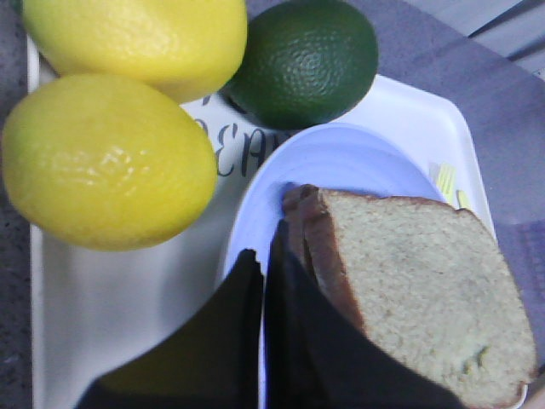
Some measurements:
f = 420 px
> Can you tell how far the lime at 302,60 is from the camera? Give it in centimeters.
20.2 cm
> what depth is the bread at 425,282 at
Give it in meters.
0.228 m
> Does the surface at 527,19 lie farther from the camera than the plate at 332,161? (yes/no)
yes
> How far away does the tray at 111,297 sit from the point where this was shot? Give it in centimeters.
17.3 cm
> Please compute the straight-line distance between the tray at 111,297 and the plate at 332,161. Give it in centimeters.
14.9 cm
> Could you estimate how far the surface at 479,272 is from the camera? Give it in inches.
10.1 in
